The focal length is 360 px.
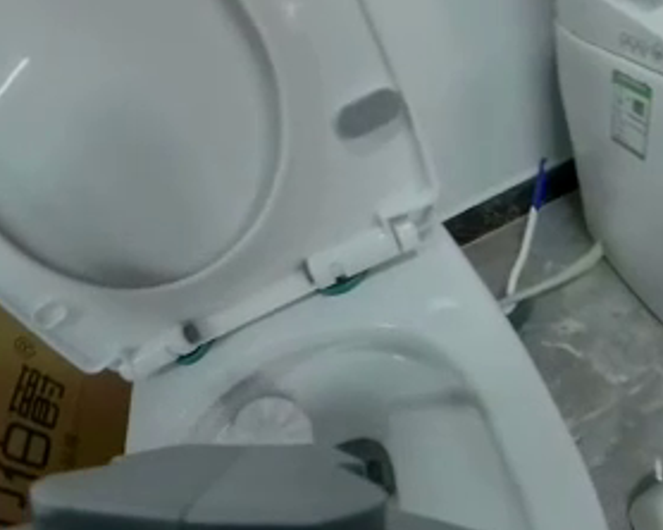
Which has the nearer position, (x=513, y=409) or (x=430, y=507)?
(x=513, y=409)

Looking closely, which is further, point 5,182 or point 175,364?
point 175,364

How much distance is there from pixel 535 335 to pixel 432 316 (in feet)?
1.495

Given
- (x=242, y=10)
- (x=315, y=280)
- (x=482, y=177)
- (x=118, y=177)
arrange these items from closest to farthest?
(x=242, y=10) < (x=118, y=177) < (x=315, y=280) < (x=482, y=177)

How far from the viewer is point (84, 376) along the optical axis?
0.458 meters

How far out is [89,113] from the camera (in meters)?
0.195

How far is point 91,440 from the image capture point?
1.335 ft

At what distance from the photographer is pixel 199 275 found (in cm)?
25.9

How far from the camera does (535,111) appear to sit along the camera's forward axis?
63.5cm

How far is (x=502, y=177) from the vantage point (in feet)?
2.345

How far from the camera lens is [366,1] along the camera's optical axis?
0.187 meters

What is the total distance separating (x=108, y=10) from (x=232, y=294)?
226 millimetres

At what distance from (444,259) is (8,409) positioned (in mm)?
524

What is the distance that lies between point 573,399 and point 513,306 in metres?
0.182

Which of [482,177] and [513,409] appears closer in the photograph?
[513,409]

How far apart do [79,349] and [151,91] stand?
24.3 centimetres

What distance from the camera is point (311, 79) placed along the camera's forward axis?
0.205m

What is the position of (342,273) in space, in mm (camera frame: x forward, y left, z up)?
(293, -9, -7)

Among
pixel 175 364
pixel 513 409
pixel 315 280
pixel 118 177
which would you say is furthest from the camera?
pixel 175 364

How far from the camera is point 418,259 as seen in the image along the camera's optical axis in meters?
0.305

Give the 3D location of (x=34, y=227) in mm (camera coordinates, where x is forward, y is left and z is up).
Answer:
(218, 224, 38)

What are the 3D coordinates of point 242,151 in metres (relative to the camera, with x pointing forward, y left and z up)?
(0.235, 0.057, 0.077)

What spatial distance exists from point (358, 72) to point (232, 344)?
0.805ft
